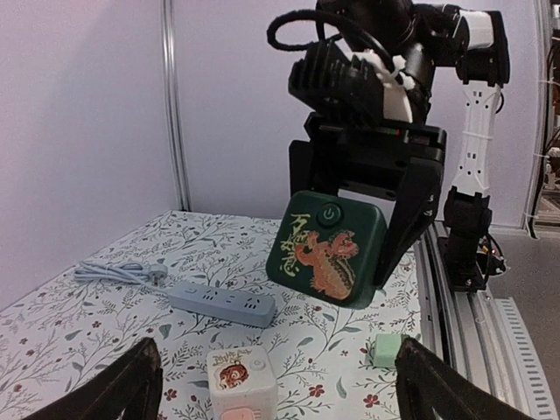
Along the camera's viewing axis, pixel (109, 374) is 0.066m out.
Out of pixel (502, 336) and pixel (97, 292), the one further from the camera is pixel (97, 292).
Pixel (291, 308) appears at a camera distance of 0.440m.
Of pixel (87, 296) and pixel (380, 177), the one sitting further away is pixel (87, 296).
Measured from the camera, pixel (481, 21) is 0.298m away.
